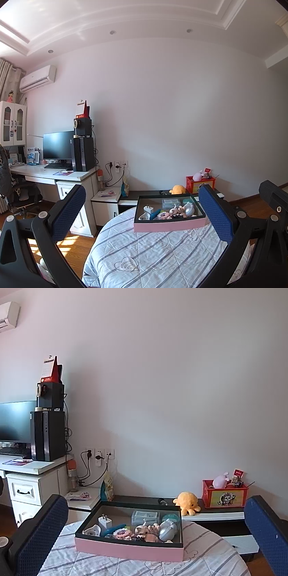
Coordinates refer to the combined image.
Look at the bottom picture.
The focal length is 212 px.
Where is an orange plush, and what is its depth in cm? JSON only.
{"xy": [186, 503], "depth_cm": 138.4}
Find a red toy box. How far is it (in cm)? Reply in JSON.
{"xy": [222, 498], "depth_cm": 145.0}
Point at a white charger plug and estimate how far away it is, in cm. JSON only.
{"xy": [106, 522], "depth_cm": 55.8}
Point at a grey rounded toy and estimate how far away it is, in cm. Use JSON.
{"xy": [167, 529], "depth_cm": 54.4}
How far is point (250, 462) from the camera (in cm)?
162.7
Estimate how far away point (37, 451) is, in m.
1.366
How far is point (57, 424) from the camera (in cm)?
148.5
